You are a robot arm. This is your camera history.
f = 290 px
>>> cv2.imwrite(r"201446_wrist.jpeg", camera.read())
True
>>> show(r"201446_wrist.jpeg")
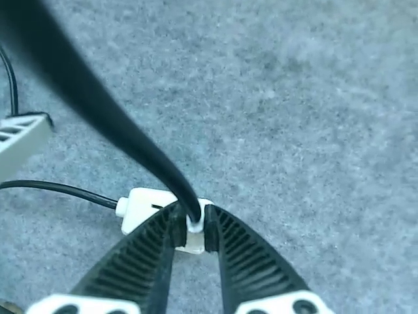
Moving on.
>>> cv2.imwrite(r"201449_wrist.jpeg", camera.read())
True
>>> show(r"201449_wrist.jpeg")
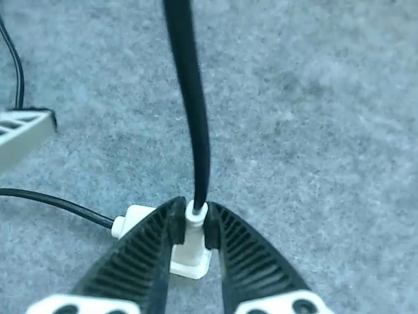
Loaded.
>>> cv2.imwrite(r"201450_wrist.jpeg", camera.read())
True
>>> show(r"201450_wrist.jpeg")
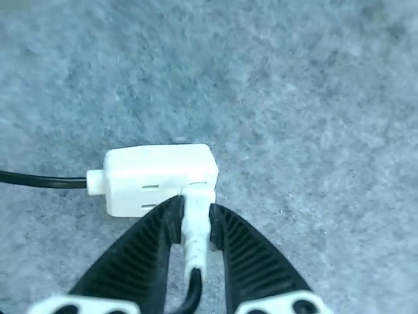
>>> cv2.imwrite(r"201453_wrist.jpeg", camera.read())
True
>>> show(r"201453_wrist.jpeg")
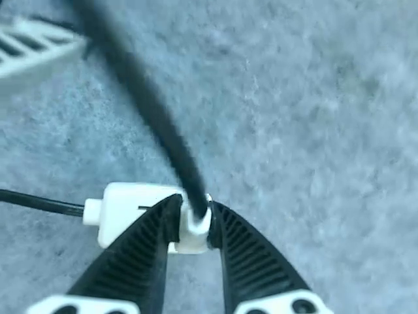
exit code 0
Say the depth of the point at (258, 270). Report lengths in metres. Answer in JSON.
{"value_m": 0.090}
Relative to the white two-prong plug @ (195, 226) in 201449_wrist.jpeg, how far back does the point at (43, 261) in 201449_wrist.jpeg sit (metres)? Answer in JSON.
{"value_m": 0.038}
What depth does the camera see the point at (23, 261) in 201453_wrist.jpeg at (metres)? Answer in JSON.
{"value_m": 0.151}
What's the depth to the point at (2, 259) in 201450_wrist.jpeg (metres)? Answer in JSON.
{"value_m": 0.160}
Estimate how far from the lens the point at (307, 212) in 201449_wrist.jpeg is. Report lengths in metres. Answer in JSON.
{"value_m": 0.138}
